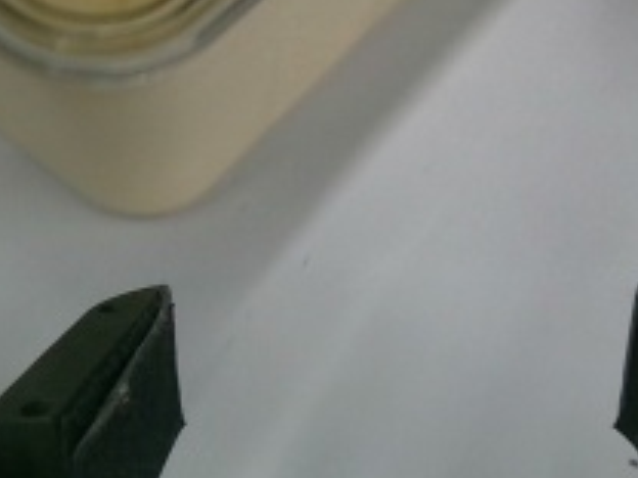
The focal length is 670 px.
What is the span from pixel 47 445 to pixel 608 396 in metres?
0.176

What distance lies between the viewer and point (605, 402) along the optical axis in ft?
0.638

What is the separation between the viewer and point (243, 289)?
199 millimetres

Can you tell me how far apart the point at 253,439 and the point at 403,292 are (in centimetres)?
6.3

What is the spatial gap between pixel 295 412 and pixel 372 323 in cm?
3.5

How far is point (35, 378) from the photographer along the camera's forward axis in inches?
2.85

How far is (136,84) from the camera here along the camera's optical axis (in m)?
0.140

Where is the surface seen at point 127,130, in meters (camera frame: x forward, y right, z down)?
(0.160, -0.045, -0.025)

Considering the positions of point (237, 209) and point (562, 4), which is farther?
point (562, 4)

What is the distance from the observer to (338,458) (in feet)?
0.588

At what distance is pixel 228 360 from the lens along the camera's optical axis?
188mm

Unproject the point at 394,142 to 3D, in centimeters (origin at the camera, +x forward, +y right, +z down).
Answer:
(22.9, 2.6, -3.3)

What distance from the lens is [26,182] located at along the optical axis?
0.679ft

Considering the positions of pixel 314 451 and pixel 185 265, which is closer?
pixel 314 451

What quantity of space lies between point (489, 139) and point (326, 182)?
0.062m

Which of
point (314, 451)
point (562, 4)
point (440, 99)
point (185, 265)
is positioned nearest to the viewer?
point (314, 451)

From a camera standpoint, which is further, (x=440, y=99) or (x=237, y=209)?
(x=440, y=99)

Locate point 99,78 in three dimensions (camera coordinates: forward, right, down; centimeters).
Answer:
(13.5, -4.3, -3.2)

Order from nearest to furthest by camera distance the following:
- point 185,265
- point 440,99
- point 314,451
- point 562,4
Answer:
point 314,451 → point 185,265 → point 440,99 → point 562,4

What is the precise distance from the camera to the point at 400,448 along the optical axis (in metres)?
0.182

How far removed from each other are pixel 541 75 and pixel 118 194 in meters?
0.160

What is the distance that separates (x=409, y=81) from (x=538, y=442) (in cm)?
13.1

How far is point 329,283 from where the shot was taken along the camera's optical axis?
7.98 inches
